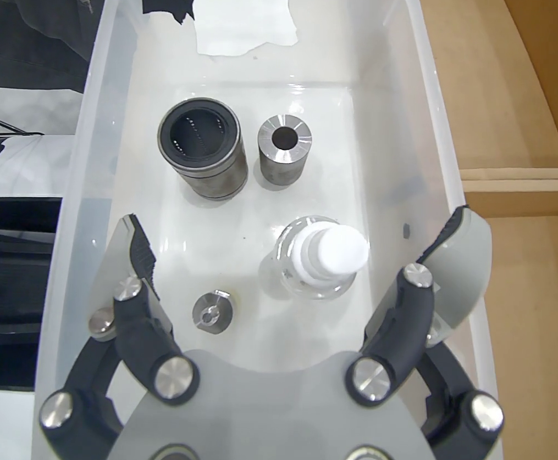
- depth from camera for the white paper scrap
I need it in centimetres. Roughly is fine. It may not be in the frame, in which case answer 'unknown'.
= 17
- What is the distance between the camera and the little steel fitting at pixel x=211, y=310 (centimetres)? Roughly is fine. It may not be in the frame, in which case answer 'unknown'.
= 17
